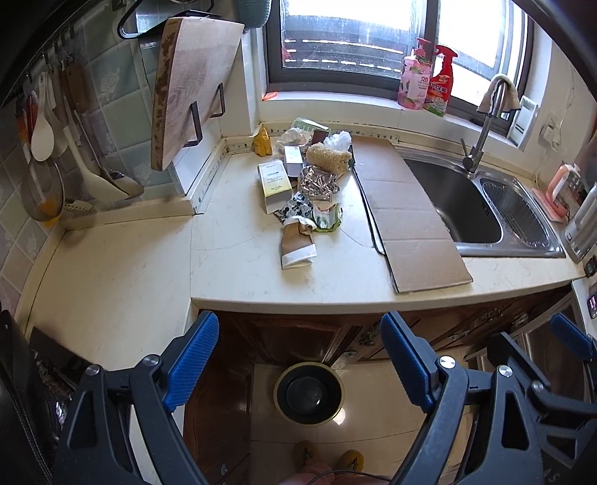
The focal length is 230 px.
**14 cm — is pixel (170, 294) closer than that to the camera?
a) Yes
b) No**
b) No

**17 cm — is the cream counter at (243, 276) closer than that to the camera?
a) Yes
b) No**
b) No

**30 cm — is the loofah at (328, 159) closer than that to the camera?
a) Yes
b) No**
b) No

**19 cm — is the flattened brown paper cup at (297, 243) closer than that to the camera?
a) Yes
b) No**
b) No

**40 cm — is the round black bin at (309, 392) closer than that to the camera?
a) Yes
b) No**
b) No

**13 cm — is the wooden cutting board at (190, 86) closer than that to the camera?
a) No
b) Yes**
a) No

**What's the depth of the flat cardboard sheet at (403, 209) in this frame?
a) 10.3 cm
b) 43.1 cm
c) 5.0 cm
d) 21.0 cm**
b) 43.1 cm

